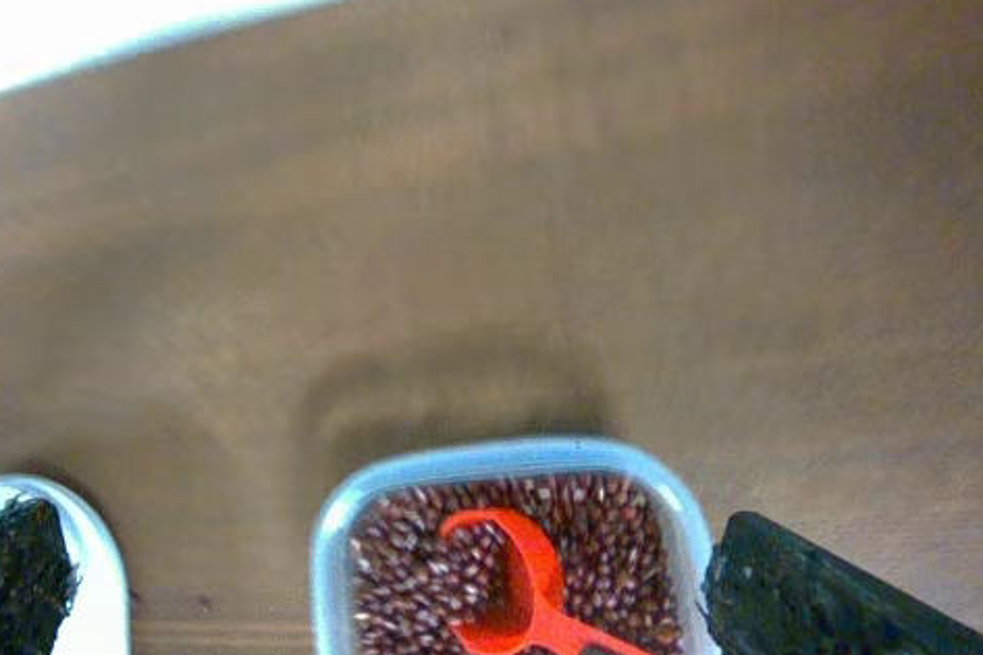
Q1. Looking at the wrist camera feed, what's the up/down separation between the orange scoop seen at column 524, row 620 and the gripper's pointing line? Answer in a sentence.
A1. In the tool frame, the up-or-down offset from the tool line to the orange scoop seen at column 524, row 620 is 16.4 cm down.

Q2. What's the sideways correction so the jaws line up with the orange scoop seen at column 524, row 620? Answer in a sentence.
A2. The sideways correction needed to align the end effector with the orange scoop seen at column 524, row 620 is 5.1 cm to the right.

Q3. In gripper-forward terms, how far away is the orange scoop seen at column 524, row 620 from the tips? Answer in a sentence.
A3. In the gripper's forward direction, the gap from the tips to the orange scoop seen at column 524, row 620 measures 12.2 cm.

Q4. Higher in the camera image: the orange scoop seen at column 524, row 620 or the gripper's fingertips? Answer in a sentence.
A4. In the camera image, the gripper's fingertips appear higher than the orange scoop seen at column 524, row 620.

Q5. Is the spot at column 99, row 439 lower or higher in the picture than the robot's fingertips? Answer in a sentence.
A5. The spot at column 99, row 439 is higher in the picture.

